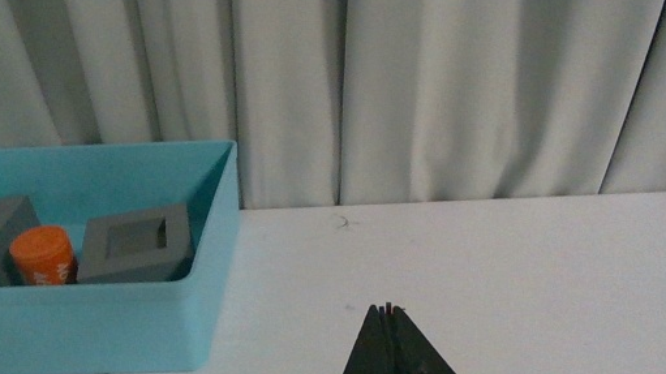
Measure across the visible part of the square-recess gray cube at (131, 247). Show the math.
Actual size ≈ 9.0 cm
Edges: (83, 254), (190, 239)
Size in the image = sqrt((190 - 83)^2 + (254 - 239)^2) = 108 px
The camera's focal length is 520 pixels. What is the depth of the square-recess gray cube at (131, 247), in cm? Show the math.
Depth = focal length * actual size / size in the image = 520 * 9.0 / 108 = 43.3 cm
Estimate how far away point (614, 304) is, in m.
0.49
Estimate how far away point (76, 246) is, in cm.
56.8
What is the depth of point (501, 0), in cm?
50.9
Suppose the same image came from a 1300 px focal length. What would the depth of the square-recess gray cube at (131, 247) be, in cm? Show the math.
Depth = focal length * actual size / size in the image = 1300 * 9.0 / 108 = 108.3 cm
